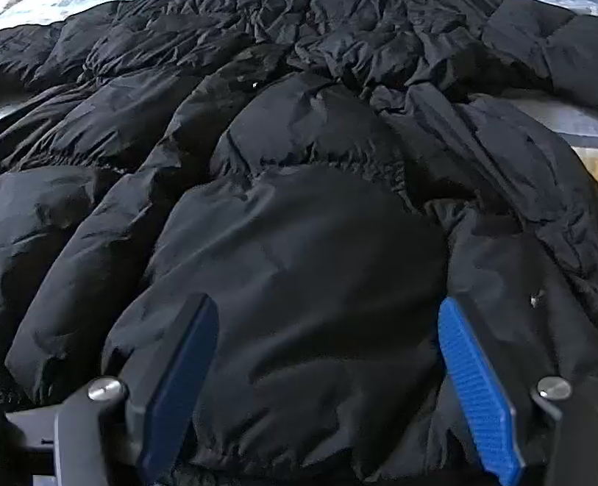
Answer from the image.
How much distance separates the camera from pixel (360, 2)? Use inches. 20.9in
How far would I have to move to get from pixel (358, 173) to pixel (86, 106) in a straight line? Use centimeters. 26.4cm
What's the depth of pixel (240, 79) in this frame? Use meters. 0.411m
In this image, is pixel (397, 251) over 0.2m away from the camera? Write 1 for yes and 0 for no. 1
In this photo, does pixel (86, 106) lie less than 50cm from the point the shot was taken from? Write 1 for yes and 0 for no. 1
